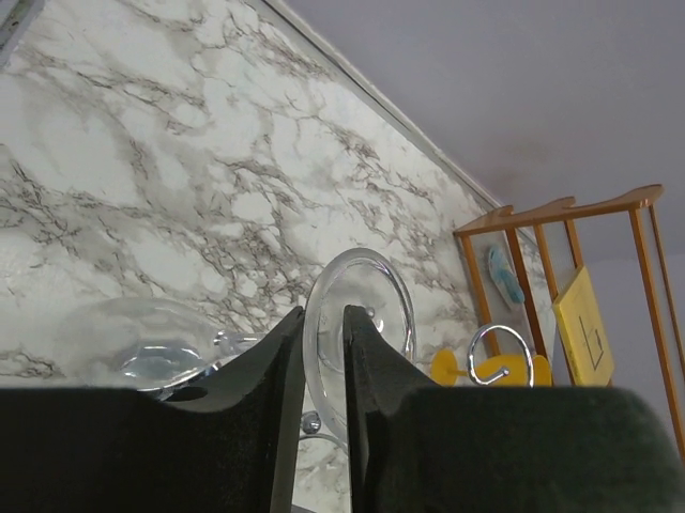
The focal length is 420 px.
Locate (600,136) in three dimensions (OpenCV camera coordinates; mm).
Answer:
(405, -201, 662)

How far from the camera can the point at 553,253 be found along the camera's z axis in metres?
0.712

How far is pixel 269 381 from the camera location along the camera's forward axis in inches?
3.22

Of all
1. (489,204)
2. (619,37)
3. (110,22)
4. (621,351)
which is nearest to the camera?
(110,22)

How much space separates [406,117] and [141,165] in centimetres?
45.2

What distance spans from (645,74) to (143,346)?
68.4cm

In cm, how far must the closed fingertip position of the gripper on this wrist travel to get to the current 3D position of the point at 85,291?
33.8

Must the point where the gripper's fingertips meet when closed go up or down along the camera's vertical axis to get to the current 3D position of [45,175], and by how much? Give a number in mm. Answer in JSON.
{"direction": "up", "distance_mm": 97}

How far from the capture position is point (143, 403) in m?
0.035

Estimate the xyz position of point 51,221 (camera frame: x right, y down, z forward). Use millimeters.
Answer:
(-267, -37, 376)

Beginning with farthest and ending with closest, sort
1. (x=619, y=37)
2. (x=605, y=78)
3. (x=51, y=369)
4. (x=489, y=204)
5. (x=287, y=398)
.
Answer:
(x=489, y=204), (x=605, y=78), (x=619, y=37), (x=51, y=369), (x=287, y=398)

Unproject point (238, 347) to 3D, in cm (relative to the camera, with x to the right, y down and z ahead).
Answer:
(-12.5, 9.9, 48.3)

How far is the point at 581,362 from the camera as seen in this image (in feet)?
2.235

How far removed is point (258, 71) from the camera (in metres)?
0.534

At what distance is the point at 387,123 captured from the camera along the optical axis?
2.255 ft

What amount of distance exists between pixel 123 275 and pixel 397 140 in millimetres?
470

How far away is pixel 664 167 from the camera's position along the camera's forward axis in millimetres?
690

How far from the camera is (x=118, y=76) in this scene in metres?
0.424

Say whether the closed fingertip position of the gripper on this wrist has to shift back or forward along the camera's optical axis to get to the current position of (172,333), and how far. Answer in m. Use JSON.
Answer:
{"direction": "forward", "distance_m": 0.283}

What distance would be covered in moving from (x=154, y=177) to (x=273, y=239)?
15.3cm

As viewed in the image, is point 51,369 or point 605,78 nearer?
point 51,369

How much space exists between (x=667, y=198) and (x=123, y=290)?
0.894 metres

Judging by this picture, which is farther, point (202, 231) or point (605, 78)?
point (605, 78)

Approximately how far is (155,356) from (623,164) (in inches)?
30.25

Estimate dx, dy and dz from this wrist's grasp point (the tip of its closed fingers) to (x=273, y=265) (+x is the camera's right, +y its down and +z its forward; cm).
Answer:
(-8.4, -1.4, 37.4)

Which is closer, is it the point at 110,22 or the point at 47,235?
the point at 47,235

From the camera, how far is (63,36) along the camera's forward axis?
15.57 inches
